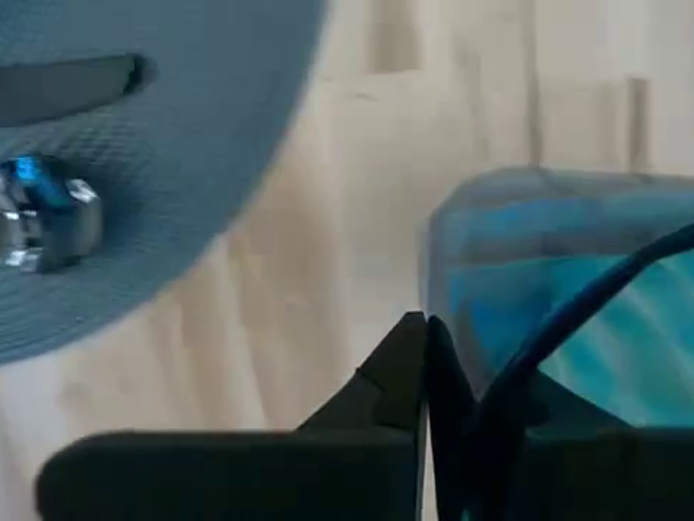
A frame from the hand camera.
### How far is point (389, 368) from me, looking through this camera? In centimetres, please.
7.6

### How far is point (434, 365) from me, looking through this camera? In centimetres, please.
9.1

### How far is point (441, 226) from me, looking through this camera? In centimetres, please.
18.5

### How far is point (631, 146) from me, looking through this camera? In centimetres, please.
17.4

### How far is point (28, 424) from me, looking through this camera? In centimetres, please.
21.1

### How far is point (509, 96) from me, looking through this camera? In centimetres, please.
17.5

